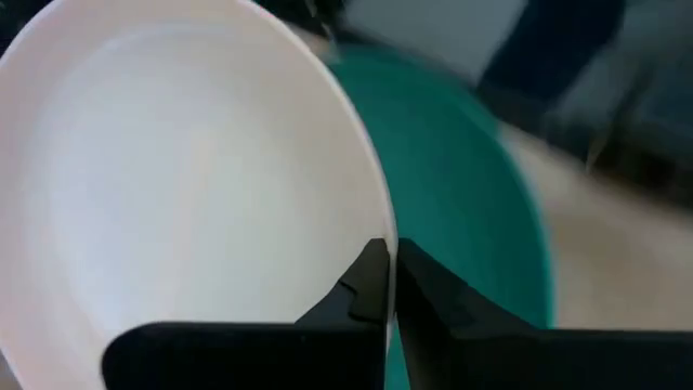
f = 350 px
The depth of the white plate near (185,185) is 13.9 cm.
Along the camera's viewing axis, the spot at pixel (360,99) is 22.6 cm out.
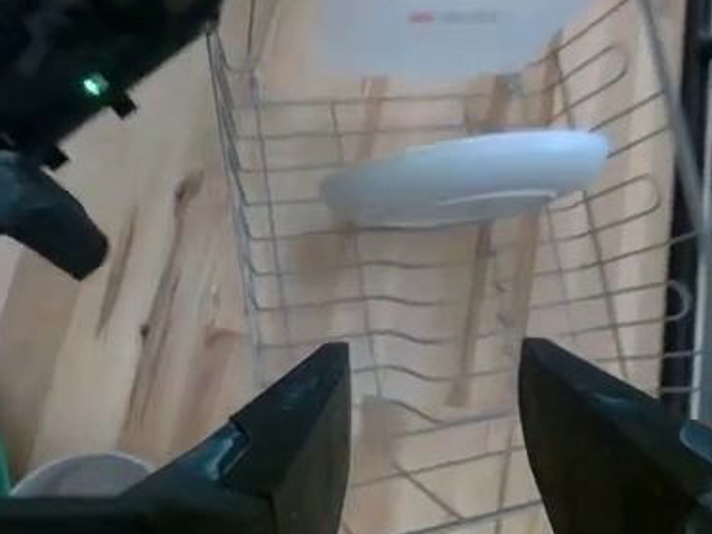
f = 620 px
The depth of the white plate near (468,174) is 36.5 cm.
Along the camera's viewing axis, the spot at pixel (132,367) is 44.2 cm out.
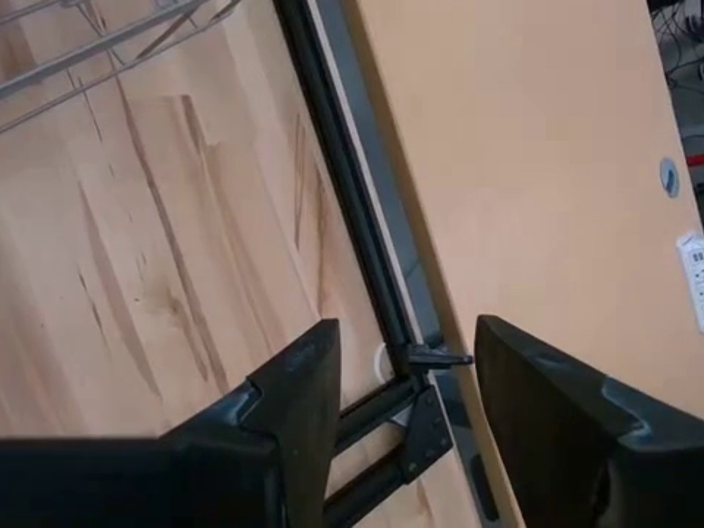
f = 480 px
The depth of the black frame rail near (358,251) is 41.5 cm.
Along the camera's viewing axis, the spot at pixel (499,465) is 49.4 cm out.
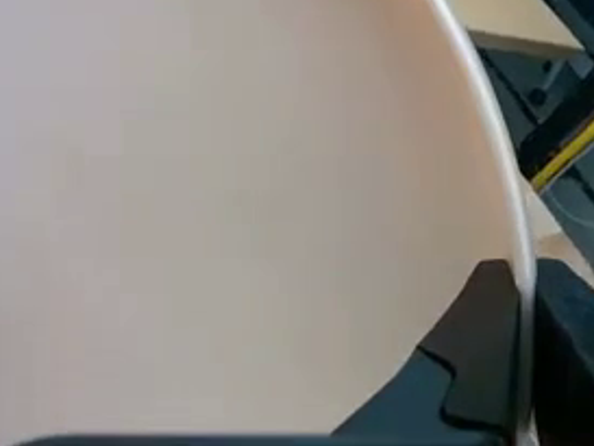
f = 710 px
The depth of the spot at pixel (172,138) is 14.3 cm.
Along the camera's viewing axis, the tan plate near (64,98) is 14.8 cm out.
